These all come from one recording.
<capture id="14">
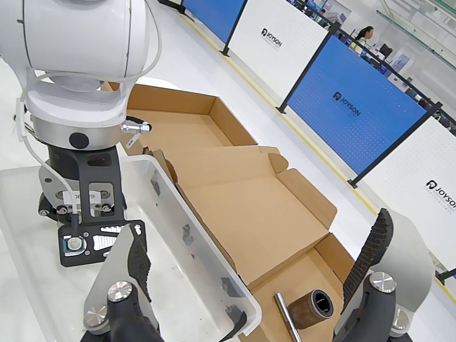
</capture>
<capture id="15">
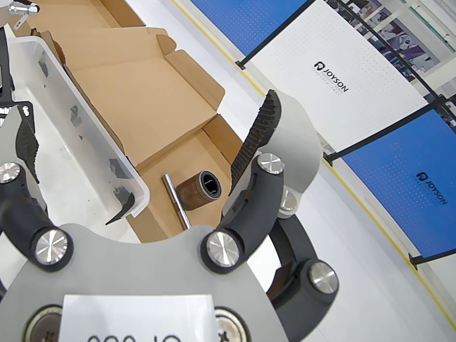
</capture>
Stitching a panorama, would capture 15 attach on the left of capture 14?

no

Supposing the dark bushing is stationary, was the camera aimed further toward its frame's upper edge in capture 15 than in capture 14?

no

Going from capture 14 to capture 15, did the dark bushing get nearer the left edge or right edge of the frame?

left edge

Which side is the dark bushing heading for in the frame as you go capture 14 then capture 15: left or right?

left

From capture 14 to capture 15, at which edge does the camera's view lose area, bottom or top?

top

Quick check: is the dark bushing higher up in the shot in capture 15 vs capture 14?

yes

